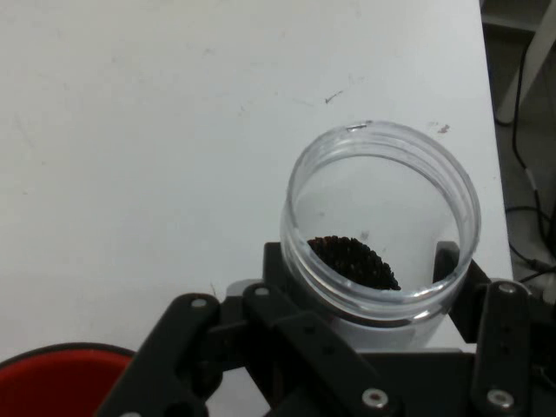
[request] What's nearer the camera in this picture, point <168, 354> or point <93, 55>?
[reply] Point <168, 354>.
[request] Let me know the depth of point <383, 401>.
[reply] Roughly 9.3cm.
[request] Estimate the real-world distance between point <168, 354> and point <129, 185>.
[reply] Roughly 30.9cm.
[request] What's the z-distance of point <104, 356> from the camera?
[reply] Roughly 27.3cm.
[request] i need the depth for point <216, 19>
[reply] Roughly 52.5cm.
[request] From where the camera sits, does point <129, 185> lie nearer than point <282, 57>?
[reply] Yes.
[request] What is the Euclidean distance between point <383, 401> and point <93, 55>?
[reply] Roughly 47.3cm.
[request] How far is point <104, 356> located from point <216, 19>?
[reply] Roughly 36.6cm.
